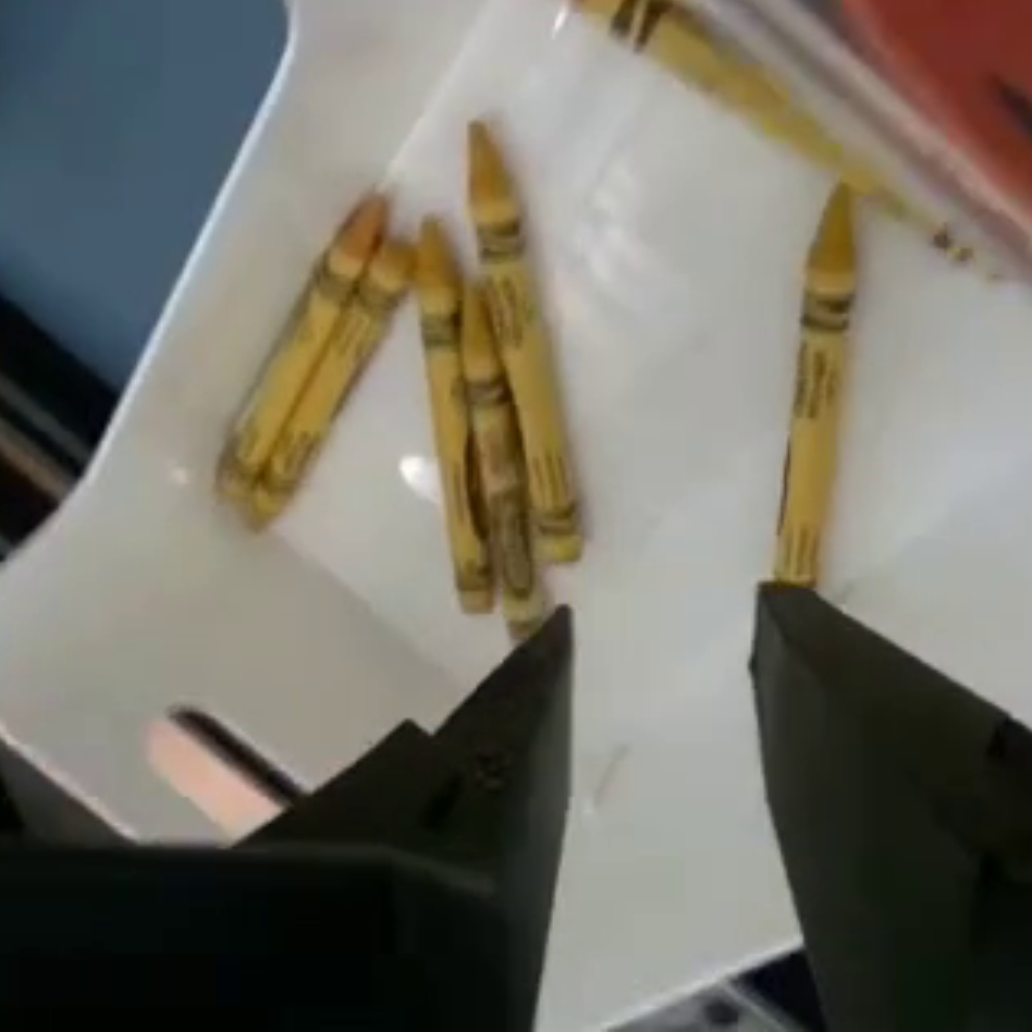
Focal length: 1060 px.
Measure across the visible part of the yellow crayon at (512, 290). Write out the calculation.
True size ≈ 9.2 cm
Endpoints: (480, 121), (565, 560)
Apparent size = sqrt((565 - 480)^2 + (560 - 121)^2) = 447 px
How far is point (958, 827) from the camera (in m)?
0.06
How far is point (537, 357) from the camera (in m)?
0.21
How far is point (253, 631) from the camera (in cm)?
24.9
